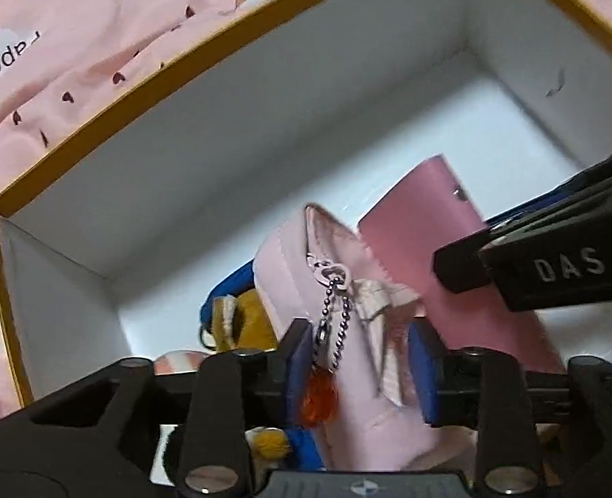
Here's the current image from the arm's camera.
Looking through the camera, the spot at 430,84 is about 29.7 cm away.
From the camera's viewpoint, the closer of the spot at 341,18 and the spot at 34,382 is the spot at 34,382.
Looking through the camera, the spot at 218,58 is about 22.8 cm away.
